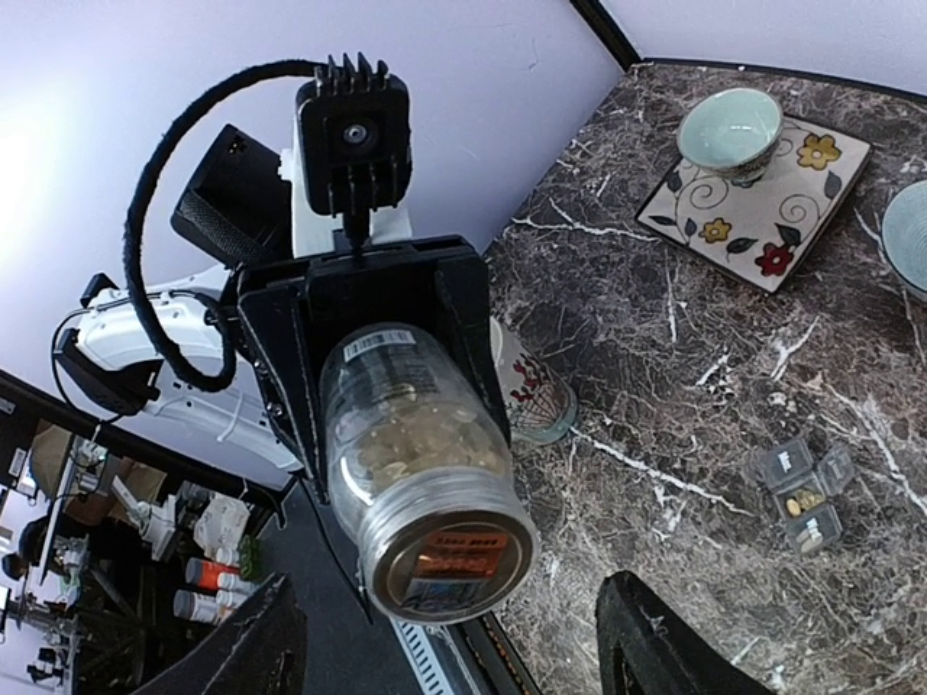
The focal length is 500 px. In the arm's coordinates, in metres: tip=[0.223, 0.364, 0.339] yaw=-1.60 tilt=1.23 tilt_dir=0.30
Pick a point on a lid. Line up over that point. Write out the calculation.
Lid: at (449, 536)
Spot straight below the gripper: (480, 603)
Offset right in the picture ≈ 0.005 m, after correcting for the viewing angle (in raw pixels, the point is left of the landing spot)
Offset up in the picture ≈ 0.012 m
Picture right, in the arm's axes = (cos(yaw), sin(yaw)) = (cos(-1.60), sin(-1.60)) = (-0.029, -1.000)
Picture up, in the arm's axes = (-sin(yaw), cos(yaw)) = (1.000, -0.029)
Move = offset right × picture right + offset up × picture up = 0.005 × (-0.029, -1.000) + 0.012 × (1.000, -0.029) = (0.012, -0.005) m
Target = tip + move = (0.223, 0.364) + (0.012, -0.005) = (0.235, 0.359) m
Distance to move = √(0.012² + (-0.005)²) = 0.013 m
Lined up before moving (within 0.02 m)? 0.013 < 0.02, so yes
